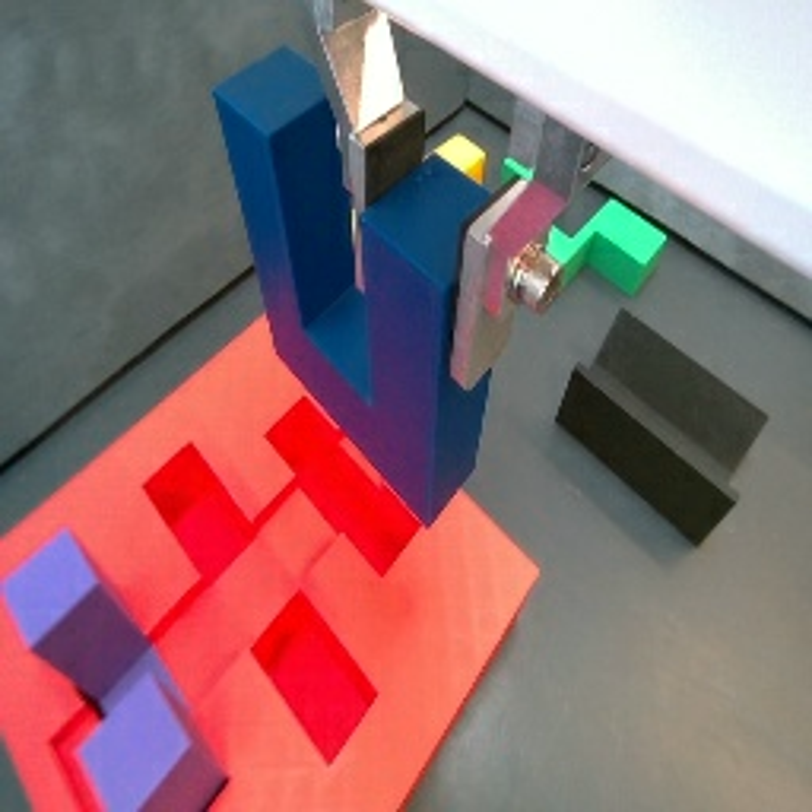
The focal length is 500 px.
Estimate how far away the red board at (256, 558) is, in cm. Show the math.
True size ≈ 22.5 cm
Edges: (136, 427), (431, 749)
Apparent size = sqrt((431 - 136)^2 + (749 - 427)^2) = 437 px
Depth = focal length * true size / apparent size = 500 * 22.5 / 437 = 25.7 cm
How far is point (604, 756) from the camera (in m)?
0.282
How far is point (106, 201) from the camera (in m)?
0.383
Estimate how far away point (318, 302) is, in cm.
21.1
